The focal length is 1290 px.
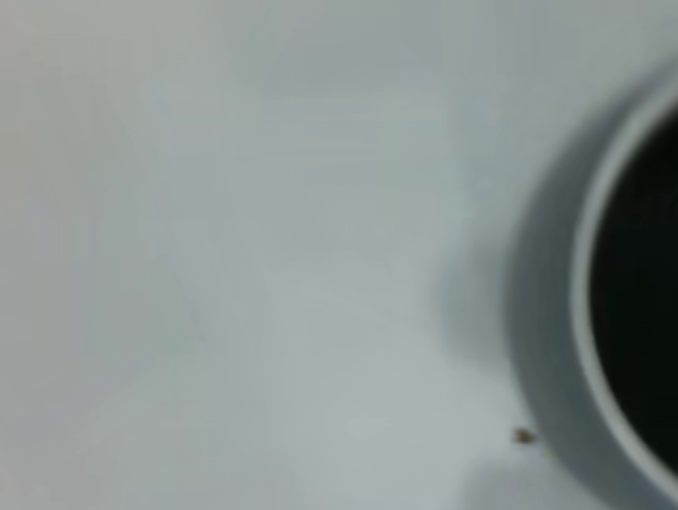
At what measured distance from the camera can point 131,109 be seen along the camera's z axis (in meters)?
0.300

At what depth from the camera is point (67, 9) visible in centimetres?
30.2

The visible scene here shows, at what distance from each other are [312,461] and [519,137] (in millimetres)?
86

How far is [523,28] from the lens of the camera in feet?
0.957

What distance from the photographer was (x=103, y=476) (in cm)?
29.2

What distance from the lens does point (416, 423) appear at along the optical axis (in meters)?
0.289

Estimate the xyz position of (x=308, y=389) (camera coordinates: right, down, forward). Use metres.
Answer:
(-0.007, 0.030, 0.290)

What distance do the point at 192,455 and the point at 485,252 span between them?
80 mm

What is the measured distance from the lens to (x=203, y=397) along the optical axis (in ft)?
0.955

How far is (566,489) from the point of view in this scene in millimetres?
288

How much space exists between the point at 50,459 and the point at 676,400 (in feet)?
0.463

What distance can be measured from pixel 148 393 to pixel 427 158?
0.267ft

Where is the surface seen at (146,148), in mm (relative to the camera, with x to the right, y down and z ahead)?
(-43, -24, 300)

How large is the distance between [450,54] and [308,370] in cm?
7.8

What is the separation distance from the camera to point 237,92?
0.300 meters

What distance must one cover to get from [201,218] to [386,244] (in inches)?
1.64

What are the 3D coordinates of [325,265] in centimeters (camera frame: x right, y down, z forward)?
(-0.3, 0.2, 29.0)

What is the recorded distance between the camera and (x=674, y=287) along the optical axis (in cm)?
29.0
